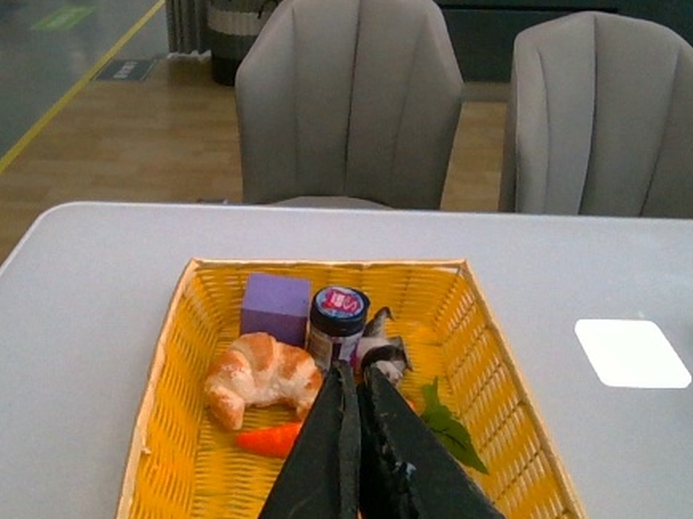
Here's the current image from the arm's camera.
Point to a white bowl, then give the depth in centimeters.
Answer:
No white bowl visible.
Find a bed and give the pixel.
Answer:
No bed in view.
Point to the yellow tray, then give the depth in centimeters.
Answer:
[157, 470], 42 centimetres
